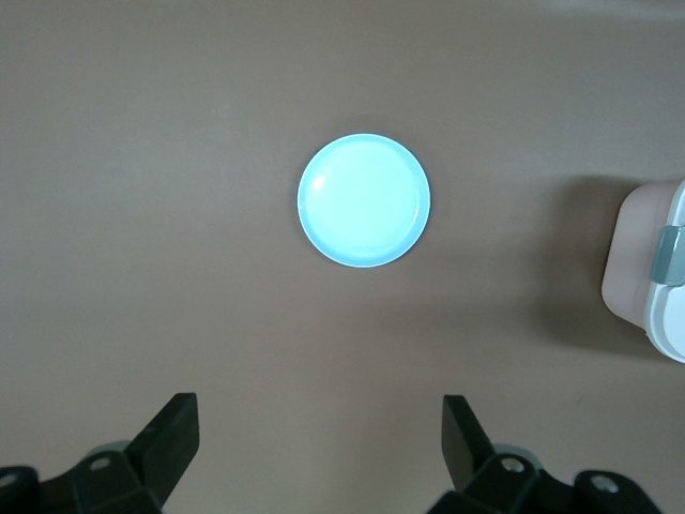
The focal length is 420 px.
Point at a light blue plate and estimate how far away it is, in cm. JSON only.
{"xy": [362, 193], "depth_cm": 59.1}
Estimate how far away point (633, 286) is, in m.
0.52
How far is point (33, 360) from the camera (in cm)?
63.3
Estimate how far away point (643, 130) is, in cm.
58.4
